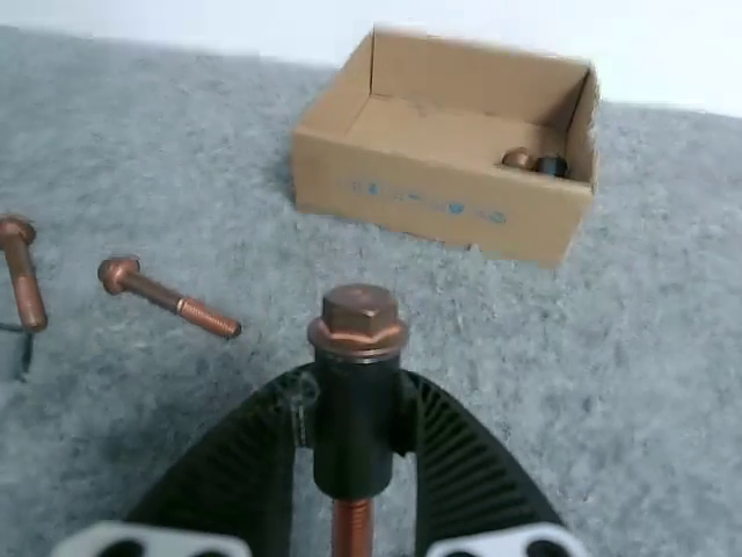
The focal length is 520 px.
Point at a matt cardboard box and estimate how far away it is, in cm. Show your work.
Location: (441, 203)
Edges: (299, 120), (596, 169)
Size in the image = sqrt((596 - 299)^2 + (169 - 120)^2) = 301 px
Actual size ≈ 15.8 cm
Depth = focal length * actual size / size in the image = 520 * 15.8 / 301 = 27.3 cm
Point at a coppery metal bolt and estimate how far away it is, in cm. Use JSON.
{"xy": [357, 319], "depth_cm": 10.8}
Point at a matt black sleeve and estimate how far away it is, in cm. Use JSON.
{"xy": [354, 435], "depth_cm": 11.2}
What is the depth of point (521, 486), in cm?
8.7
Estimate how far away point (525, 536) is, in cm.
7.7
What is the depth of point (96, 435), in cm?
20.4
